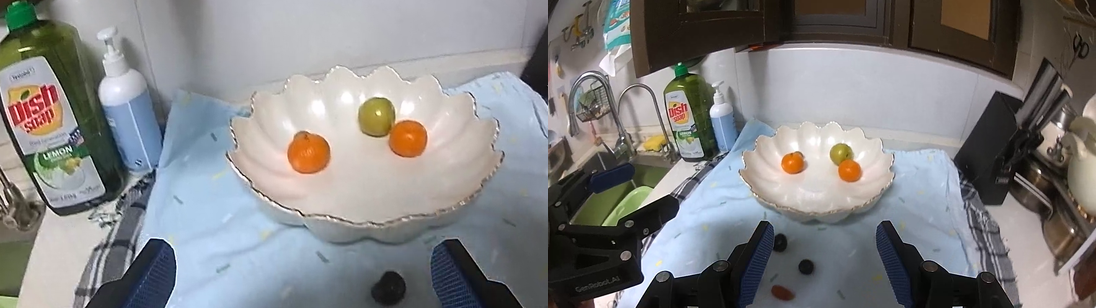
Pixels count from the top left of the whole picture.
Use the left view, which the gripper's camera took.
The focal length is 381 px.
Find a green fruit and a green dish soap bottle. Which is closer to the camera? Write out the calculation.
Green fruit: pixel (376, 116), depth ≈ 45.6 cm
Green dish soap bottle: pixel (56, 116), depth ≈ 33.7 cm
Compare the depths: 33.7 < 45.6
Closer: green dish soap bottle
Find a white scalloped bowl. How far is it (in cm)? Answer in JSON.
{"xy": [444, 209], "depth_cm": 29.2}
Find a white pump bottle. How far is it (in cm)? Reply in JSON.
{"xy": [128, 104], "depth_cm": 39.5}
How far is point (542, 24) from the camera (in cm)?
57.0
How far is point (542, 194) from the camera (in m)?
0.369
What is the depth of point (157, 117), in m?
0.489
